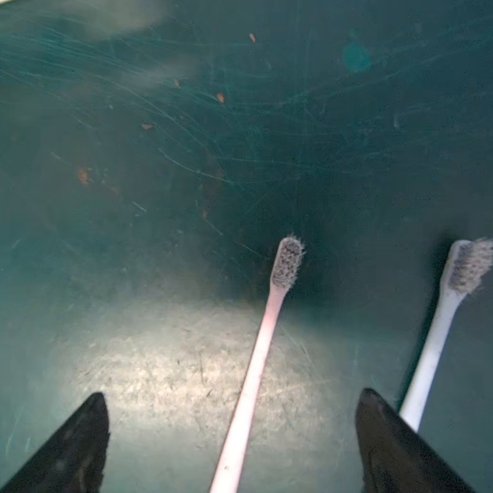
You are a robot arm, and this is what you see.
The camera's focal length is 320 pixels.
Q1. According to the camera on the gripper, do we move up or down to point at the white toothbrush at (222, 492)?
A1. down

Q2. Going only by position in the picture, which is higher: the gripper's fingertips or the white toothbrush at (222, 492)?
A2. the gripper's fingertips

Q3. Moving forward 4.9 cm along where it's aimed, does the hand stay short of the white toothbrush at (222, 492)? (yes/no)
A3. no

